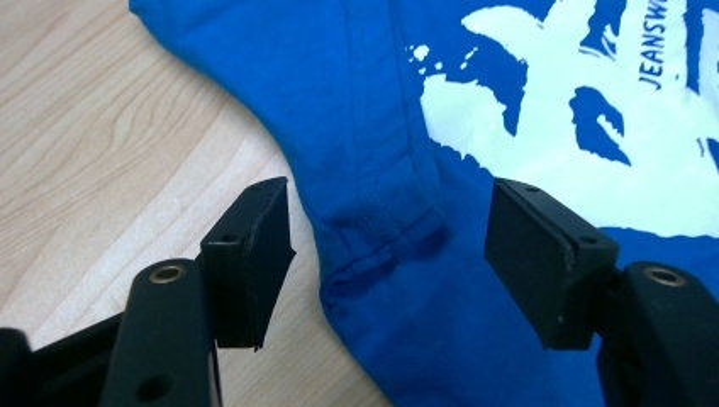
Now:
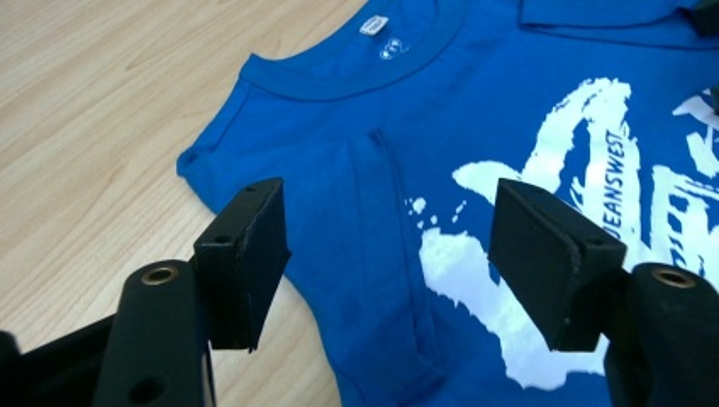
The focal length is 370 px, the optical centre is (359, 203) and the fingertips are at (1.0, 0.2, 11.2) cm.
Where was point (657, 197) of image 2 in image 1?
[706, 42]
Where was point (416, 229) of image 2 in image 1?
[417, 76]
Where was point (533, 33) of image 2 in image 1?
out of view
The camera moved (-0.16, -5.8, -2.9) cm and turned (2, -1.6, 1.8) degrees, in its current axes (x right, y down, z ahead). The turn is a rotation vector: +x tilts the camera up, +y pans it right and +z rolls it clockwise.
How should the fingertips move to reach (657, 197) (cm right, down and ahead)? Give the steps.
In image 1: (706, 42)
Lens distortion: small
Without the rotation = (706, 42) rotated by (-2, 1.6, -1.8) degrees = (715, 42)
Parallax in y = 42 − 197 = -155 px
Pixels from centre = 42 − 203 = -161 px
Depth = (focal length × move down − pixels from centre × move ahead) ÷ parallax = (370 × (-5.8) − (-161) × (-2.9)) ÷ (-155) = (-2146 − 466.9) ÷ (-155) = -2612.9 ÷ (-155) = 16.9 cm
Right of the camera ≈ 13.8 cm
Down from the camera ≈ -0.3 cm
Offset = (right, down, depth) − fingertips = (13.8, -0.3, 16.9) − (1.0, 0.2, 11.2) = (12.8, -0.5, 5.7) cm
Between the fingers? no
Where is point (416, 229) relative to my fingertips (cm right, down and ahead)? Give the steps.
In image 1: (417, 76)
Lens distortion: small
Without the rotation = (417, 76) rotated by (-2, 1.6, -1.8) degrees = (423, 88)
Parallax in y = 88 − 229 = -141 px
Pixels from centre = 88 − 203 = -115 px
Depth = (focal length × move down − pixels from centre × move ahead) ÷ parallax = (370 × (-5.8) − (-115) × (-2.9)) ÷ (-141) = (-2146 − 333.5) ÷ (-141) = -2479.5 ÷ (-141) = 17.6 cm
Right of the camera = (x − centre x) × depth ÷ focal length = (416 − 359) × 17.6 ÷ 370 = 2.7 cm
Down from the camera = (y − centre y) × depth ÷ focal length = (229 − 203) × 17.6 ÷ 370 = 1.2 cm
Offset = (right, down, depth) − fingertips = (2.7, 1.2, 17.6) − (1.0, 0.2, 11.2) = (1.7, 1.0, 6.4) cm
Between the fingers? no
